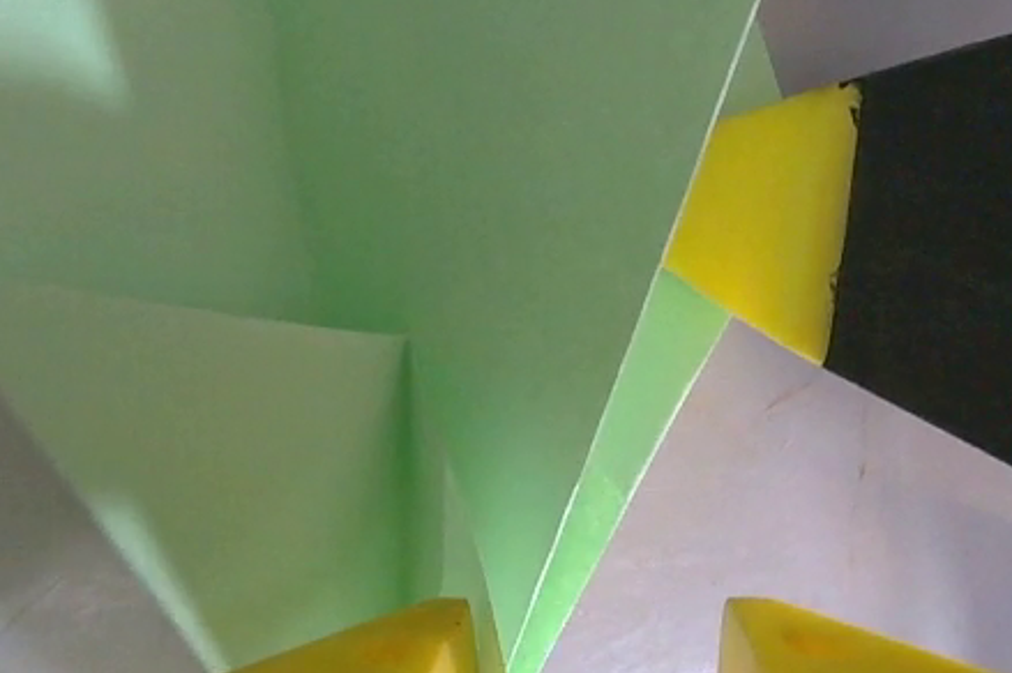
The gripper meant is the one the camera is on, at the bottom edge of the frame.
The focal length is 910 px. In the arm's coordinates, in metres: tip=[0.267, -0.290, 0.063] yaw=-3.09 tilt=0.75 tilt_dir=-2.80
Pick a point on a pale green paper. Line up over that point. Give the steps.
Pale green paper: at (353, 44)
Going straight down, the gripper lands at: (383, 501)
Error right in the picture: about -0.002 m
Error up in the picture: about 0.061 m
Picture right, in the arm's axes = (cos(yaw), sin(yaw)) = (cos(-3.09), sin(-3.09)) = (-0.999, -0.052)
Picture up, in the arm's axes = (-sin(yaw), cos(yaw)) = (0.052, -0.999)
Move = error right * picture right + error up * picture up = -0.002 * (-0.999, -0.052) + 0.061 * (0.052, -0.999) = (0.005, -0.061) m
New position = tip + move = (0.267, -0.290) + (0.005, -0.061) = (0.272, -0.351) m
Distance to move = sqrt(0.005^2 + (-0.061)^2) = 0.061 m
Lined up before moving (within 0.02 m)? 0.061 >= 0.02, so no
